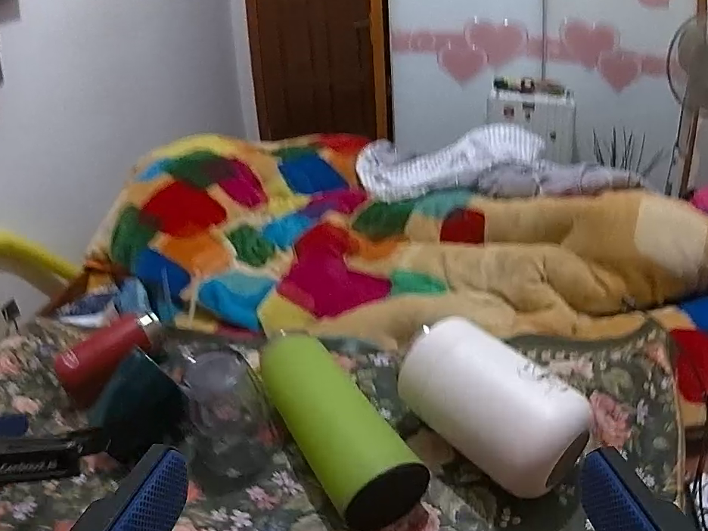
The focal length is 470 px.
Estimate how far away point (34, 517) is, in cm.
30.1
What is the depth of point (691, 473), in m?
0.467
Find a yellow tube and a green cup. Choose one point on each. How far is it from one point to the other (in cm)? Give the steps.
Yellow tube: pixel (7, 253), depth ≈ 111.6 cm
Green cup: pixel (341, 419), depth ≈ 31.0 cm
Offset across the image ≈ 116.9 cm
Depth offset = 111.6 − 31.0 = 80.6 cm
Straight-line distance = √(offset across the image² + depth offset²) = √(116.9² + 80.6²) = 142.0 cm
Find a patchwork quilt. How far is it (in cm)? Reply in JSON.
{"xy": [394, 253], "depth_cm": 77.5}
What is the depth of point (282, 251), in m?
0.861
